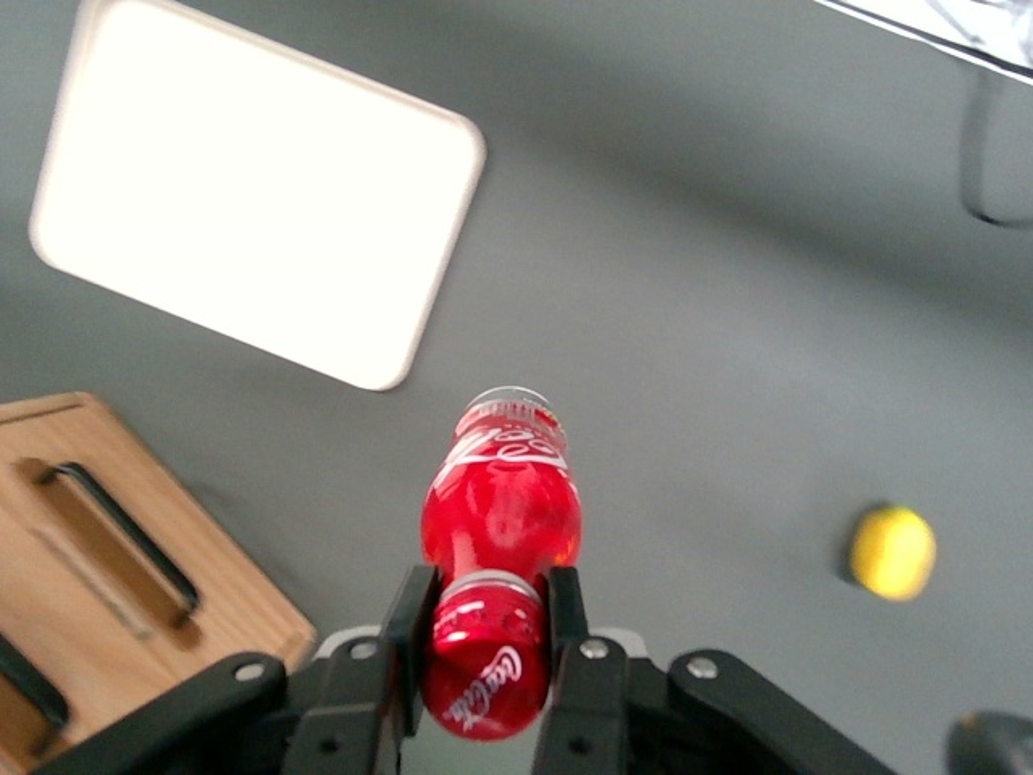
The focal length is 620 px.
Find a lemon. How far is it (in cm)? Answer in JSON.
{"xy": [894, 551], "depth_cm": 55.7}
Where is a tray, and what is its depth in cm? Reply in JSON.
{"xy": [244, 202], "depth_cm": 58.1}
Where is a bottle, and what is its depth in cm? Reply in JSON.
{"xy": [499, 533], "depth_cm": 16.0}
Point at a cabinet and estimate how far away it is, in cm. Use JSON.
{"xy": [113, 564], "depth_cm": 50.4}
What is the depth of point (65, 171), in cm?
58.4
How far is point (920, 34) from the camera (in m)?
0.532
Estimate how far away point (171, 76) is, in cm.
56.6
